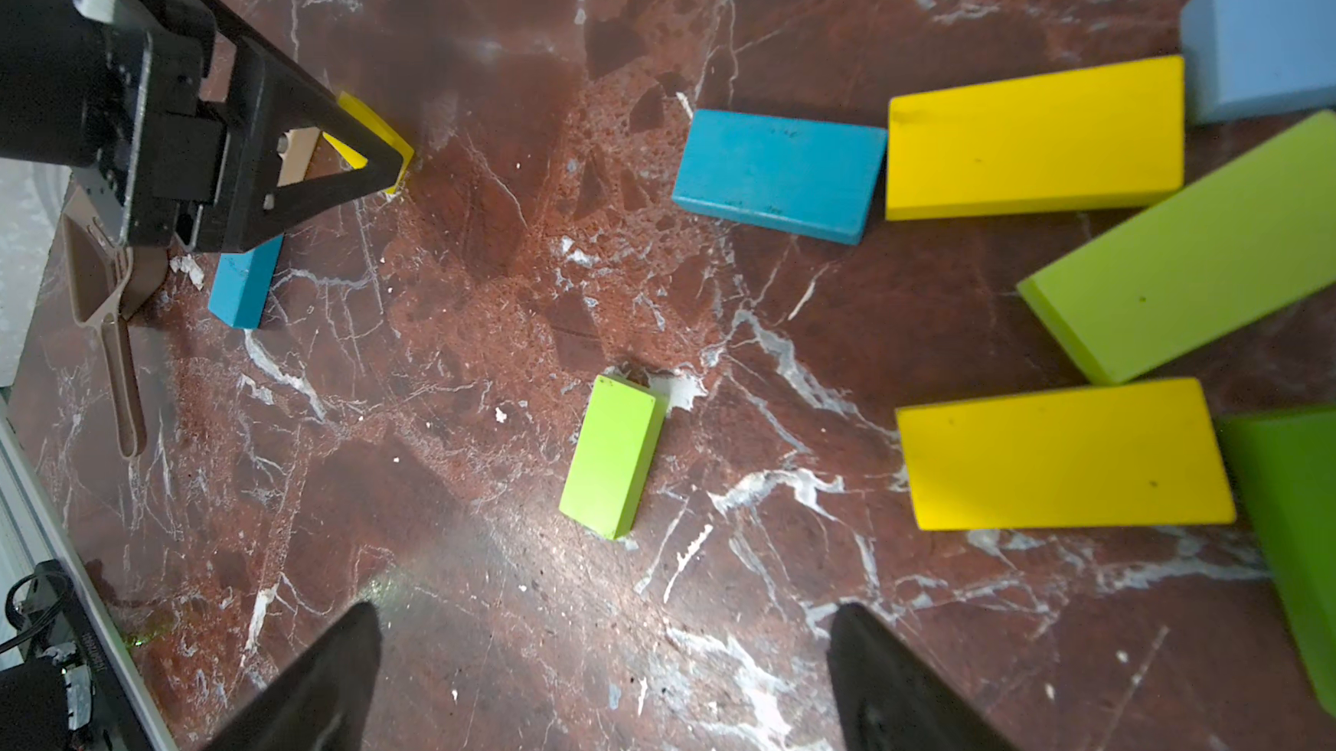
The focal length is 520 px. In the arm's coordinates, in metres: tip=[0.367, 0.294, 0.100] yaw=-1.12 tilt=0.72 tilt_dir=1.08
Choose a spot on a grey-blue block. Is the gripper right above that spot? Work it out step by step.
Grey-blue block: at (244, 271)
Going straight down, the gripper lands at: (727, 514)
Gap right in the image ≈ -0.263 m
Gap up in the image ≈ 0.097 m
Image right, in the arm's axes = (cos(yaw), sin(yaw)) = (cos(-1.12), sin(-1.12)) = (0.436, -0.900)
Image up, in the arm's axes = (-sin(yaw), cos(yaw)) = (0.900, 0.436)
Move = gap right · image right + gap up · image up = -0.263 · (0.436, -0.900) + 0.097 · (0.900, 0.436) = (-0.027, 0.279) m
Goal = tip + move = (0.367, 0.294) + (-0.027, 0.279) = (0.340, 0.573) m
Distance to move = √((-0.027)² + 0.279²) = 0.280 m
Lined up (within 0.02 m)? 0.280 ≥ 0.02, so no
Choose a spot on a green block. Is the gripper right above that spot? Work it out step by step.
Green block: at (1132, 324)
Going straight down, the gripper lands at: (727, 514)
Gap right in the image ≈ 0.100 m
Gap up in the image ≈ 0.055 m
Image right, in the arm's axes = (cos(yaw), sin(yaw)) = (cos(-1.12), sin(-1.12)) = (0.436, -0.900)
Image up, in the arm's axes = (-sin(yaw), cos(yaw)) = (0.900, 0.436)
Move = gap right · image right + gap up · image up = 0.100 · (0.436, -0.900) + 0.055 · (0.900, 0.436) = (0.093, -0.066) m
Goal = tip + move = (0.367, 0.294) + (0.093, -0.066) = (0.460, 0.228) m
Distance to move = √(0.093² + (-0.066)²) = 0.114 m
Lined up (within 0.02 m)? 0.114 ≥ 0.02, so no
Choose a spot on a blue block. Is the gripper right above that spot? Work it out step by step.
Blue block: at (769, 171)
Going straight down, the gripper lands at: (727, 514)
Gap right in the image ≈ 0.019 m
Gap up in the image ≈ 0.103 m
Image right, in the arm's axes = (cos(yaw), sin(yaw)) = (cos(-1.12), sin(-1.12)) = (0.436, -0.900)
Image up, in the arm's axes = (-sin(yaw), cos(yaw)) = (0.900, 0.436)
Move = gap right · image right + gap up · image up = 0.019 · (0.436, -0.900) + 0.103 · (0.900, 0.436) = (0.101, 0.028) m
Goal = tip + move = (0.367, 0.294) + (0.101, 0.028) = (0.468, 0.322) m
Distance to move = √(0.101² + 0.028²) = 0.105 m
Lined up (within 0.02 m)? 0.105 ≥ 0.02, so no
